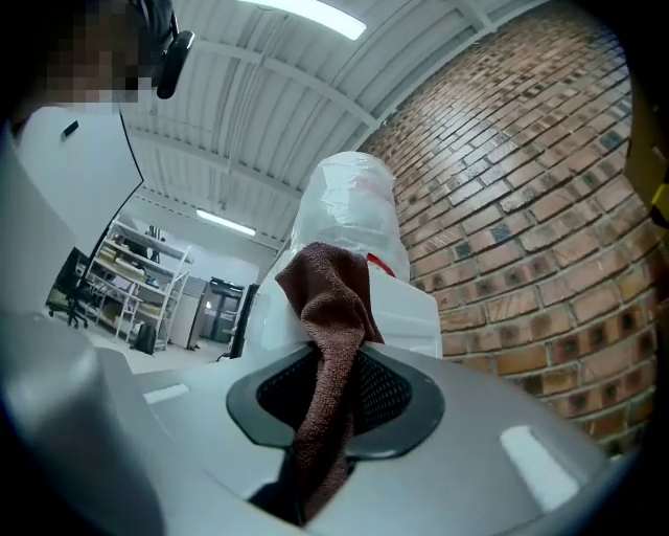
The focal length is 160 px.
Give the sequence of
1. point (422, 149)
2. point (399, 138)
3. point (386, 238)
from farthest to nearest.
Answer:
point (399, 138), point (422, 149), point (386, 238)

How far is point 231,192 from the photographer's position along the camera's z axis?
2.444 metres

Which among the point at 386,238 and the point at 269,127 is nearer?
the point at 386,238

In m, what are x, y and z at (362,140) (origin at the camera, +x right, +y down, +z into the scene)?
(0.266, -1.281, 1.398)

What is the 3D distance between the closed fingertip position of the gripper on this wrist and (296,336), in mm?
28

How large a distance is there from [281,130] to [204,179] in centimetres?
178.3

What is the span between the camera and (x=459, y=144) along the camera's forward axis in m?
0.439

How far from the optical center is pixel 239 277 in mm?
3840

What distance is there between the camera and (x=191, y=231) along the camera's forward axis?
10.386 feet

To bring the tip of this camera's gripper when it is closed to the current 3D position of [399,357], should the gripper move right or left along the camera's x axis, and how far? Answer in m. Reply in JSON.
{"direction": "right", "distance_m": 0.042}

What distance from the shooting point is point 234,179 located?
221.1cm

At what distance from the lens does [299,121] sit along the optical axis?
1523 mm

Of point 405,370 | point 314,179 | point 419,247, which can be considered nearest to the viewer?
point 405,370

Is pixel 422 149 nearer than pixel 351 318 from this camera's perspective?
No

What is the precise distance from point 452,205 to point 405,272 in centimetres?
34.3

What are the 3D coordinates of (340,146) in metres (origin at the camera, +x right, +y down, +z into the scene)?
(0.046, -1.518, 1.769)

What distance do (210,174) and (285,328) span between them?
331.4 centimetres

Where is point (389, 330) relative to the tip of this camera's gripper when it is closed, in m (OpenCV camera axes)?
(0.067, 0.023, 0.061)

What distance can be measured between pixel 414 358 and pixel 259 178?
2.781 meters

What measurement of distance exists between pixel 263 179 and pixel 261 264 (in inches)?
95.03

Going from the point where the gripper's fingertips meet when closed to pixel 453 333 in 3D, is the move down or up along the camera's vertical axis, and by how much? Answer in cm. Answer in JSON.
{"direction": "down", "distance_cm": 12.3}

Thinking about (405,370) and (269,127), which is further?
(269,127)

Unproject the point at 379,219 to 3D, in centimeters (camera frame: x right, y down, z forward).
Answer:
(8.2, -8.4, 28.8)

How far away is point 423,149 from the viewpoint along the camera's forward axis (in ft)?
2.002

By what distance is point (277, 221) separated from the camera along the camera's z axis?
309.0 centimetres

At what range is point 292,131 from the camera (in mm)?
1629

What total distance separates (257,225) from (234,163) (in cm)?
149.0
